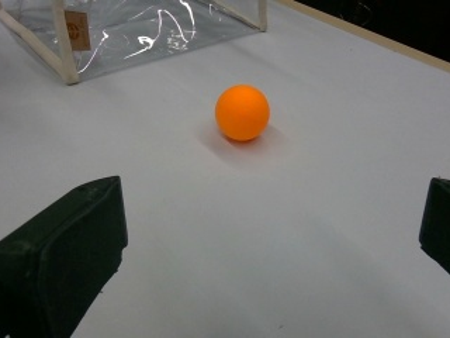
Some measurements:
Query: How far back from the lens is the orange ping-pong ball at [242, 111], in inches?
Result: 8.2 in
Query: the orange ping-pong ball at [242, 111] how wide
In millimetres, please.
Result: 38 mm
